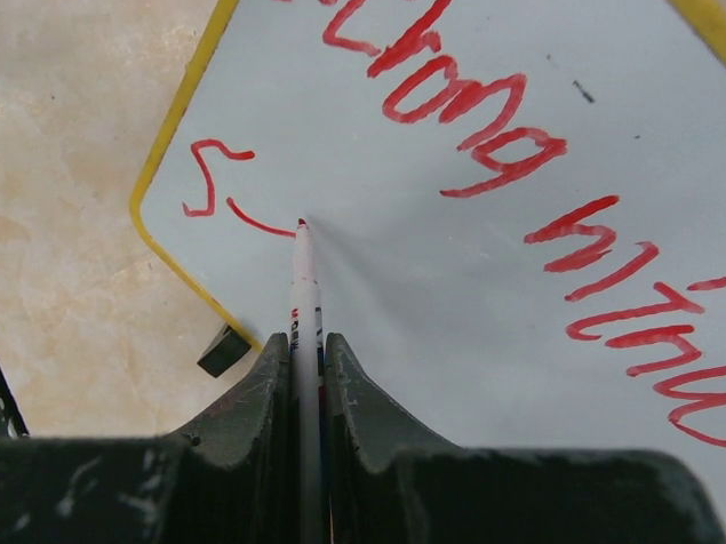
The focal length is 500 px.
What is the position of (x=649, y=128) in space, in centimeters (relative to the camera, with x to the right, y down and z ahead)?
(7.0, -3.5, 12.6)

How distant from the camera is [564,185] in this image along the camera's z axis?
14.1 cm

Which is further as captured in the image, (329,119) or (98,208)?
(98,208)

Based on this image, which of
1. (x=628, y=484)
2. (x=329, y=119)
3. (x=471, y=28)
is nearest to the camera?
(x=628, y=484)

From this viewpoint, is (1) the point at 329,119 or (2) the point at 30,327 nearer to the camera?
(1) the point at 329,119

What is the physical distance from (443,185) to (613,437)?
4.41 inches

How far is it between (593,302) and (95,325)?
238 millimetres

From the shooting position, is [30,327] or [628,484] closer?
[628,484]

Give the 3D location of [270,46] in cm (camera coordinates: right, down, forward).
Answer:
(-2.9, -7.0, 15.2)

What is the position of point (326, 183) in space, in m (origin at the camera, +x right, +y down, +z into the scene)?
(-0.013, -0.031, 0.174)

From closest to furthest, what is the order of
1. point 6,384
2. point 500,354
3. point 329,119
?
point 329,119 < point 500,354 < point 6,384

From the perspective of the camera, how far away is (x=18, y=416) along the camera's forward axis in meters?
0.251

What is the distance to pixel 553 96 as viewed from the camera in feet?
0.426

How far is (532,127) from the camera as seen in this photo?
13.6 centimetres

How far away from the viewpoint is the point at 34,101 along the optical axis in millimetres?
246

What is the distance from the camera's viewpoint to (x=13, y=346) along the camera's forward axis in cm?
24.9

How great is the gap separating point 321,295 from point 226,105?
0.273 ft

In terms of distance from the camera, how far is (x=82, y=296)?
0.254m

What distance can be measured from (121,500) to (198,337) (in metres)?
0.249

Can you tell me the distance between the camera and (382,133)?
0.505ft

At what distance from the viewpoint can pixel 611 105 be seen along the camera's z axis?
126 millimetres

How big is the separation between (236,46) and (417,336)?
4.86 inches

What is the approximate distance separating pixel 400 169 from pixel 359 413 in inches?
3.69
